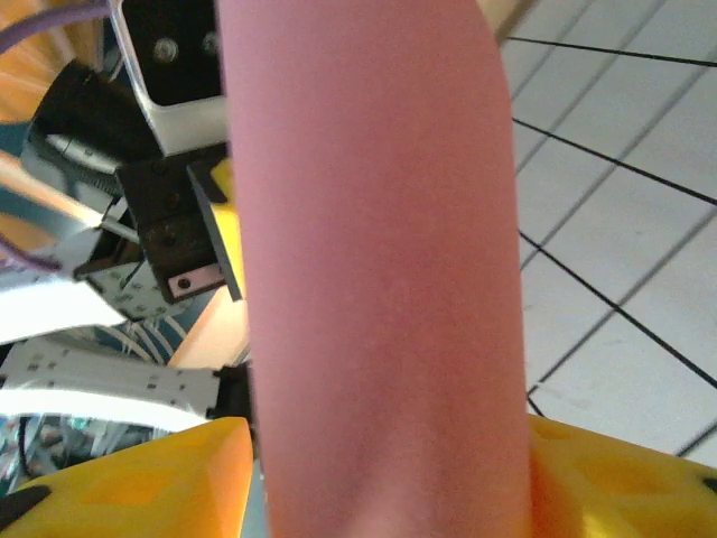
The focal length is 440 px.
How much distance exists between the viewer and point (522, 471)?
0.065 meters

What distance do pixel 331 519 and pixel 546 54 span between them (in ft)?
2.001

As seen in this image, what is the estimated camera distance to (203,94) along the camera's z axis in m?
0.174

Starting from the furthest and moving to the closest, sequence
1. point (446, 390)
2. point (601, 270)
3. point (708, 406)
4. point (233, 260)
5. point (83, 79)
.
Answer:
point (601, 270)
point (708, 406)
point (83, 79)
point (233, 260)
point (446, 390)

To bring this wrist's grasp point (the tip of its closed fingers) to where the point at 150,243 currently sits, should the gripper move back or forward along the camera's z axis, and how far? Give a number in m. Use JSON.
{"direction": "forward", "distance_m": 0.095}

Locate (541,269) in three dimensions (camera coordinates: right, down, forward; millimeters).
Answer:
(170, -4, 409)

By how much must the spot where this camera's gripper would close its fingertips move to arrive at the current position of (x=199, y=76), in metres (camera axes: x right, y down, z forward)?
(-0.064, -0.111, 0.078)

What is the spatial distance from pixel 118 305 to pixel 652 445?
0.370m

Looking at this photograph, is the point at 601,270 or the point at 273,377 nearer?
the point at 273,377

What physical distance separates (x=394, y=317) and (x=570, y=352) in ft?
1.124

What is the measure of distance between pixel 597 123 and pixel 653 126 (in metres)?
0.056

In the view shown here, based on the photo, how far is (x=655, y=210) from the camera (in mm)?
348

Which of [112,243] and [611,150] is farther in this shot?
[611,150]

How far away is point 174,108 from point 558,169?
0.388m

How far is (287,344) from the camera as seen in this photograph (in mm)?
62

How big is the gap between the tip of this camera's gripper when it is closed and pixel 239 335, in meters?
0.784

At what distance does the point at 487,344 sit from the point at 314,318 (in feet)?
0.080

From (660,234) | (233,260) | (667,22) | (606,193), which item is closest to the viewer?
(233,260)

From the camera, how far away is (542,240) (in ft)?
1.383

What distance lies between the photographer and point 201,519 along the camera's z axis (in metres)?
0.069

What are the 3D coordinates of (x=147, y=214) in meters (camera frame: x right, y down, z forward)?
(-0.088, -0.025, 0.184)

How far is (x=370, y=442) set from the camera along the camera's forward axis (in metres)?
0.061

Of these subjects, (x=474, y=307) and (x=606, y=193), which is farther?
(x=606, y=193)

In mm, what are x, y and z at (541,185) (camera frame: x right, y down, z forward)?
(188, -91, 453)

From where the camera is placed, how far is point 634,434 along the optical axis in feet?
0.966

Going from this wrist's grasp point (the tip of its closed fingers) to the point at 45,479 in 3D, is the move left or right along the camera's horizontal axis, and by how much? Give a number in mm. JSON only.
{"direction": "left", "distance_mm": 51}

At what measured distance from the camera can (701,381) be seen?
278mm
